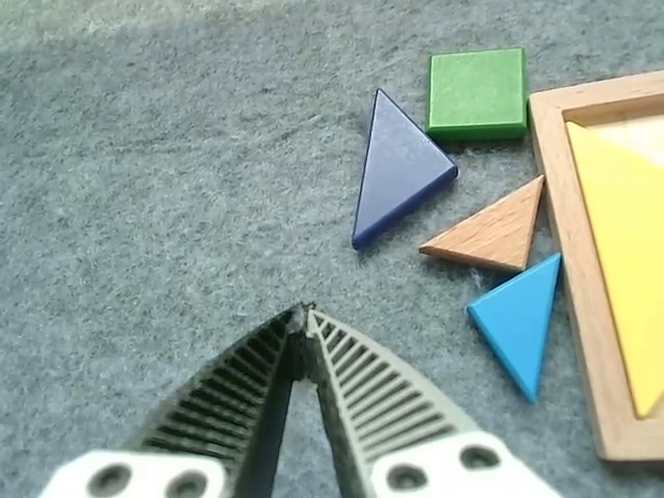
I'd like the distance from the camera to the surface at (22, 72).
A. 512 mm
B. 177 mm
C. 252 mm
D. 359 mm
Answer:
C
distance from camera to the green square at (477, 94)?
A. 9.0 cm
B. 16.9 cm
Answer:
B
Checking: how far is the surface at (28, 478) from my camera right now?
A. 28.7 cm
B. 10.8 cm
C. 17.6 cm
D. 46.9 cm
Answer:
C
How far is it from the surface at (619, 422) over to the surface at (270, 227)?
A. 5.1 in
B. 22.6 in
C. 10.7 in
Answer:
A
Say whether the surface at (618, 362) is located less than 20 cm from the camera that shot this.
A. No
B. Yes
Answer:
B
